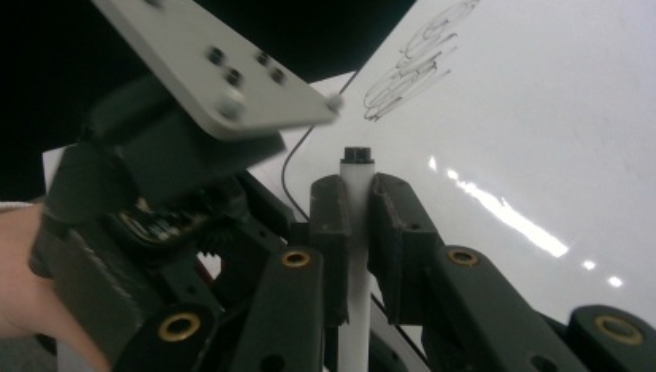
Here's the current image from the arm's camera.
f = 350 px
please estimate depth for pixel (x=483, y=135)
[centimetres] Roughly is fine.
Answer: 23 centimetres
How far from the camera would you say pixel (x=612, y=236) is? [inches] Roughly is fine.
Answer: 7 inches
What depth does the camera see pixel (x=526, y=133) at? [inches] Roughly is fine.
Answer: 8 inches
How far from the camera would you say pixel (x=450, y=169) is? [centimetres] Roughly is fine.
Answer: 23 centimetres
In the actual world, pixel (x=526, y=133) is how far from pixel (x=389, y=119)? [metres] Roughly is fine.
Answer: 0.10 metres
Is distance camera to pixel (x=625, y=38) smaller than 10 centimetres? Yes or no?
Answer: No
